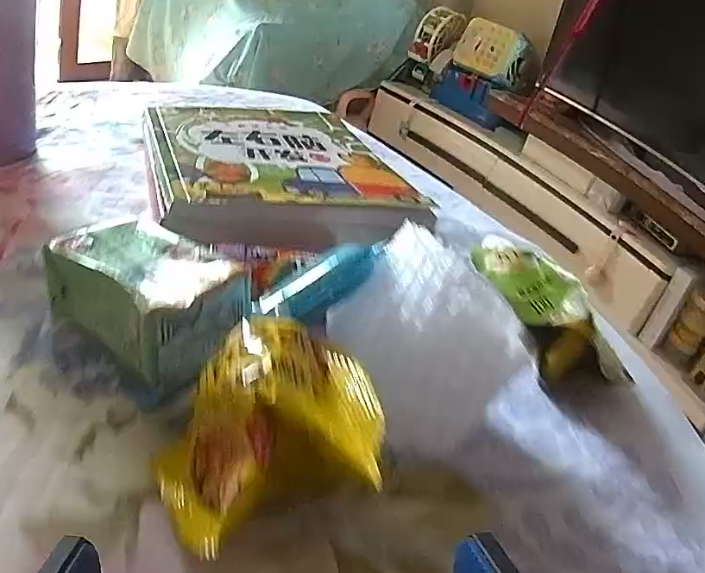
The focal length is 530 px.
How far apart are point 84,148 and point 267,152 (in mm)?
146

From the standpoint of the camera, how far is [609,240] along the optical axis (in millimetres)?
1214

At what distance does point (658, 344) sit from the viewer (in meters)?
1.165

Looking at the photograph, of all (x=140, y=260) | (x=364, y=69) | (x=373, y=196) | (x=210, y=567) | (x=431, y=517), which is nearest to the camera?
(x=210, y=567)

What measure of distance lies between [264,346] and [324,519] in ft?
0.198

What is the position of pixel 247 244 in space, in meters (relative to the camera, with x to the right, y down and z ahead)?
(-0.055, -0.023, 0.281)

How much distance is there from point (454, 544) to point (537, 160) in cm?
138.8

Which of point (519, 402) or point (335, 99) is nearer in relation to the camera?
point (519, 402)

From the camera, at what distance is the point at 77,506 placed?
0.464 ft

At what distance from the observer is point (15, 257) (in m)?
0.241

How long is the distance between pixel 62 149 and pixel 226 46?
4.648ft

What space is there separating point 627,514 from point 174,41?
6.799ft

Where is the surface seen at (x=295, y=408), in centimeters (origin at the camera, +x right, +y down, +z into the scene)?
(-1.5, 3.3, 14.1)

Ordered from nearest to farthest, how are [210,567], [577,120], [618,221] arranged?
1. [210,567]
2. [618,221]
3. [577,120]

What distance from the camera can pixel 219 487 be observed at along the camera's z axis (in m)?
0.137

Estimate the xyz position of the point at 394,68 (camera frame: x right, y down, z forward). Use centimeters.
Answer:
(16.6, -77.9, 180.2)

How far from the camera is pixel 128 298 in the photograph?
7.25 inches

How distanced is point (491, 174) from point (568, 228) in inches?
11.16

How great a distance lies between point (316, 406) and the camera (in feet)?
0.477

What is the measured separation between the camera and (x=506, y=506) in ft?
0.607

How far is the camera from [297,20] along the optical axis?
1.601m

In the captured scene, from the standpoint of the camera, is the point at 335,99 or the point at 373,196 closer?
the point at 373,196

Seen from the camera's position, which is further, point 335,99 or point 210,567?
point 335,99
